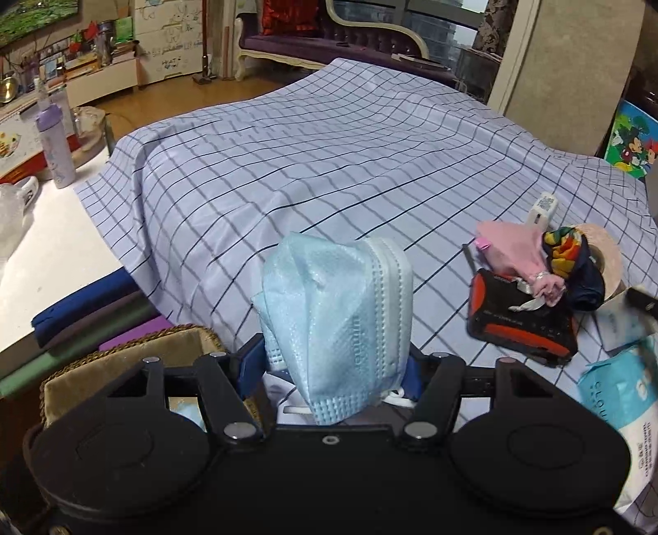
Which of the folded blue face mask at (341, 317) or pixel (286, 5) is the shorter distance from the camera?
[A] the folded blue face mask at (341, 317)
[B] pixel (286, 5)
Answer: A
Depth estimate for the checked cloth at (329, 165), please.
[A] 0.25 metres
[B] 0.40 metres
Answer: B
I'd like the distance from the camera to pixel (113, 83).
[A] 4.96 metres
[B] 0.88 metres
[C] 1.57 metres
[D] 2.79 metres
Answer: C
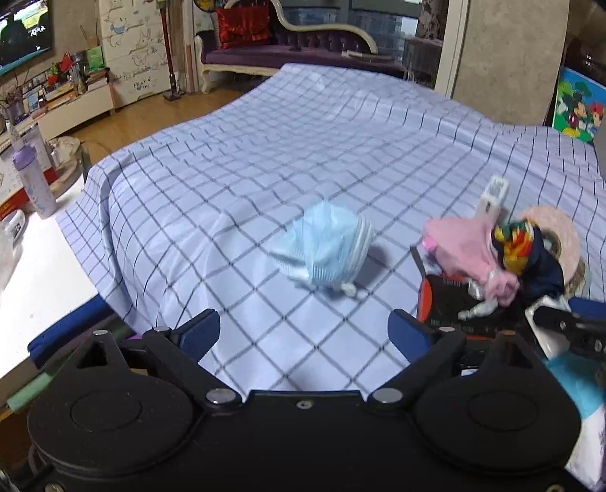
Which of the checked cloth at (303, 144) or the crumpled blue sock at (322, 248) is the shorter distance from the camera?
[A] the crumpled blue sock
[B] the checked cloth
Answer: A
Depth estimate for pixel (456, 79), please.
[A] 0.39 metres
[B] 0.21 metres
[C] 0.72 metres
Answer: C
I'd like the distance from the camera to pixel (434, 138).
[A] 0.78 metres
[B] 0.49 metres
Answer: B
